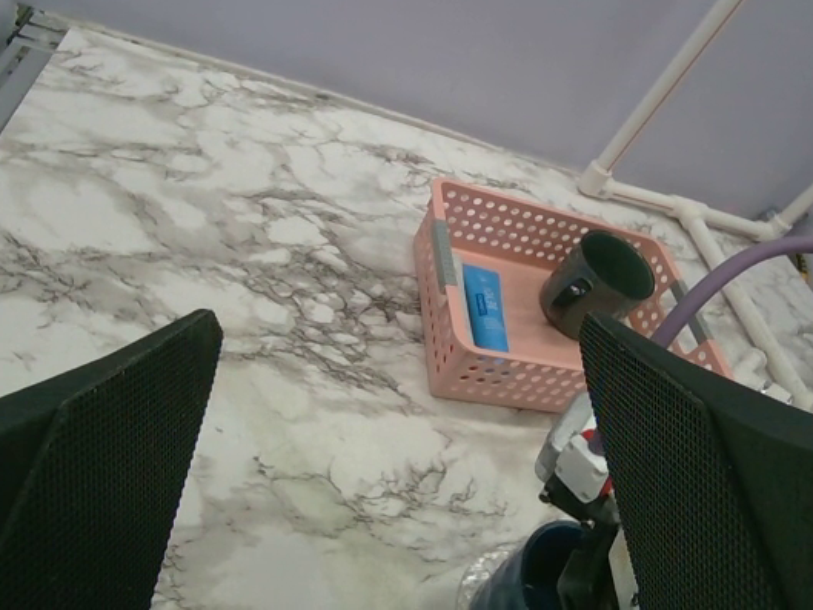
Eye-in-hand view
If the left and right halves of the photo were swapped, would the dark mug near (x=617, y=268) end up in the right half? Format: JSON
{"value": "no"}
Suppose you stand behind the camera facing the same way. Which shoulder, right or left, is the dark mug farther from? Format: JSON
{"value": "left"}
